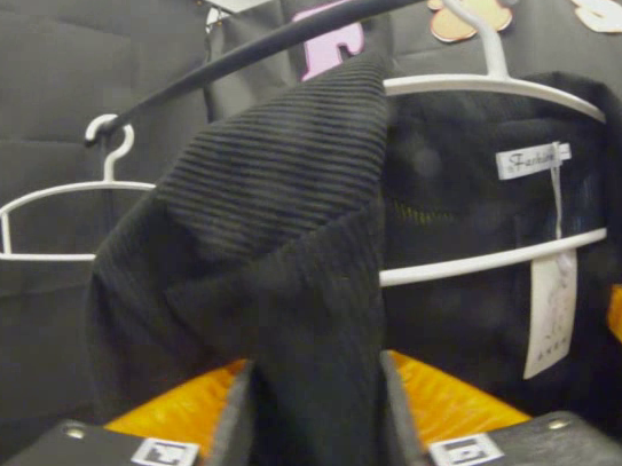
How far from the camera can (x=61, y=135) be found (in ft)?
2.405

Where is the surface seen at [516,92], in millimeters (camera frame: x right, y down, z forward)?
(118, -86, 171)

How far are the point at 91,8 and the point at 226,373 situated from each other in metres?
1.218

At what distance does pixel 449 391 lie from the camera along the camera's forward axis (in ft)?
0.328

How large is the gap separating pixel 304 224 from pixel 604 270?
208 mm

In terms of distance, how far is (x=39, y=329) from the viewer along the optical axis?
0.656 meters

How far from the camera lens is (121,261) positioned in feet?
0.433

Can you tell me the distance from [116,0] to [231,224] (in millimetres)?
1254

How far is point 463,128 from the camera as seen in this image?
0.183m

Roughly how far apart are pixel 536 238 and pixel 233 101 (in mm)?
1110

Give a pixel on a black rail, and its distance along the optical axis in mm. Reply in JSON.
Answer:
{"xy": [291, 33], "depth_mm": 235}

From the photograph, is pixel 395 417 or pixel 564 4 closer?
pixel 395 417

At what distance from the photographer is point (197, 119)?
111.3 centimetres

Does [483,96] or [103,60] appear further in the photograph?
[103,60]

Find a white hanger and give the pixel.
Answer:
(497, 85)

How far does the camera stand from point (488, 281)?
192mm

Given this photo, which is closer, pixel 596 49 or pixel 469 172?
pixel 469 172

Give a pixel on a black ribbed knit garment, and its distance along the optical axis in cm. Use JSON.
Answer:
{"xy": [268, 216], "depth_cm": 11.5}

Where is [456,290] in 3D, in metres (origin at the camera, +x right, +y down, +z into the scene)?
(0.081, 0.039, 0.194)

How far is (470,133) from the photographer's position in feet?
0.600
